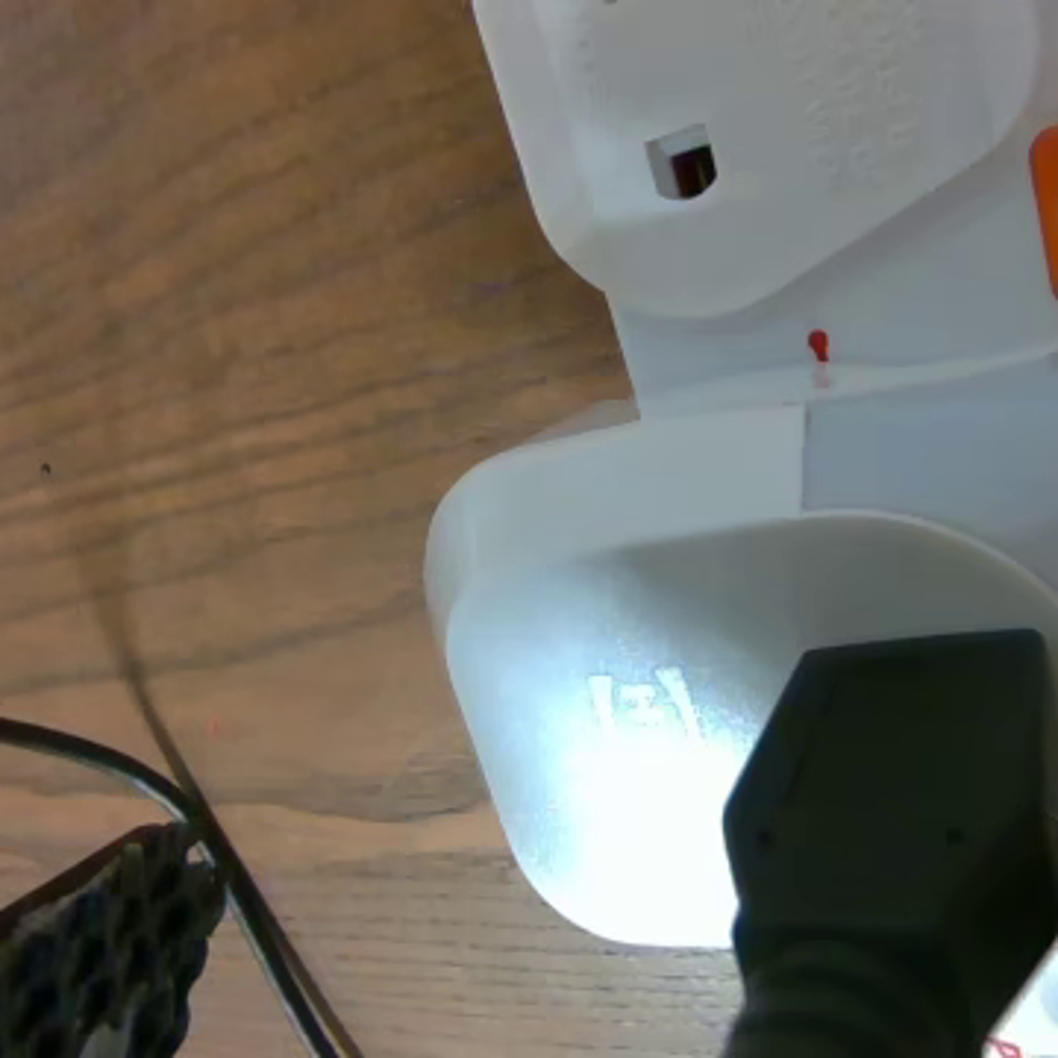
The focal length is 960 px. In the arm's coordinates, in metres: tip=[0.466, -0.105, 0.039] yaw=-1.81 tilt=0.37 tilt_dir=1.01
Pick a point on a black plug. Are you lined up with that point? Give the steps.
Black plug: pixel (891, 833)
Spot straight below the gripper: (629, 875)
Offset right in the image ≈ 0.026 m
Offset up in the image ≈ 0.035 m
Image right, in the arm's axes = (cos(yaw), sin(yaw)) = (cos(-1.81), sin(-1.81)) = (-0.237, -0.972)
Image up, in the arm's axes = (-sin(yaw), cos(yaw)) = (0.972, -0.237)
Move = offset right × image right + offset up × image up = 0.026 × (-0.237, -0.972) + 0.035 × (0.972, -0.237) = (0.028, -0.034) m
New position = tip + move = (0.466, -0.105) + (0.028, -0.034) = (0.494, -0.139) m
Distance to move = √(0.028² + (-0.034)²) = 0.044 m
Lined up (within 0.02 m)? 0.044 ≥ 0.02, so no
